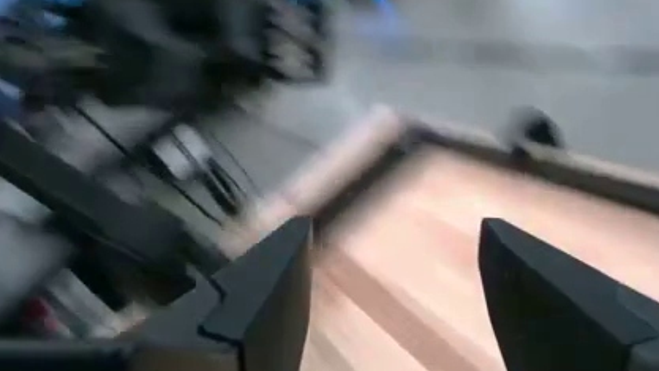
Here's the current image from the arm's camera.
* **range to pixel (338, 221) (cm):** 67.1
* **pixel (612, 245) depth estimate (cm):** 43.3
* **est. distance pixel (621, 299) to pixel (612, 245) (cm):** 41.9
* **pixel (207, 174) z distance from camera (cm):** 161.5
* **real distance pixel (207, 174) to pixel (348, 71) (cm):** 245.2
